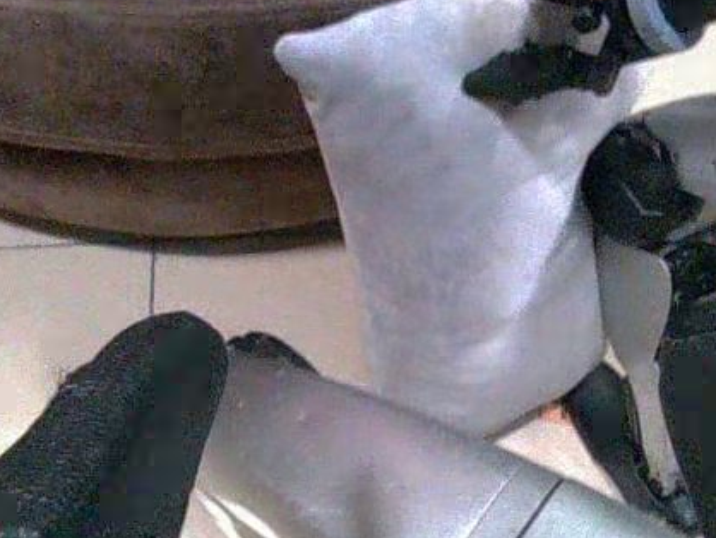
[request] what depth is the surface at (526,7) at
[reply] It's roughly 38.5 cm from the lens.
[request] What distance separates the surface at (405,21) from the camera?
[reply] The camera is 40.1 cm from the surface at (405,21).
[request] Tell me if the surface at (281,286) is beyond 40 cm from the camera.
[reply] Yes.
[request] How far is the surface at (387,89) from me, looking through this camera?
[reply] The surface at (387,89) sits about 41.1 cm away.
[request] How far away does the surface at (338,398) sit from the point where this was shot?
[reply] About 25.4 cm.
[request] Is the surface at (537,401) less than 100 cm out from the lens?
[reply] Yes.
